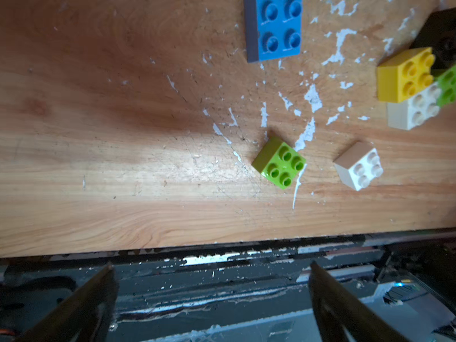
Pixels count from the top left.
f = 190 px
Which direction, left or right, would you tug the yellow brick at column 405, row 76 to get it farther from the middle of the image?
right
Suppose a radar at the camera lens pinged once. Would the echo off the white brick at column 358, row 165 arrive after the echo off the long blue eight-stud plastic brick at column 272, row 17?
yes
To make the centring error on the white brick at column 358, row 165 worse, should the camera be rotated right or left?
left
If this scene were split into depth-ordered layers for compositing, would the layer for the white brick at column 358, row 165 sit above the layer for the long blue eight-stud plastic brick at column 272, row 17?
no
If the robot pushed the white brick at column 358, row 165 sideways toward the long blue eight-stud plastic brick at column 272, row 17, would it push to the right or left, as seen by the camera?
left
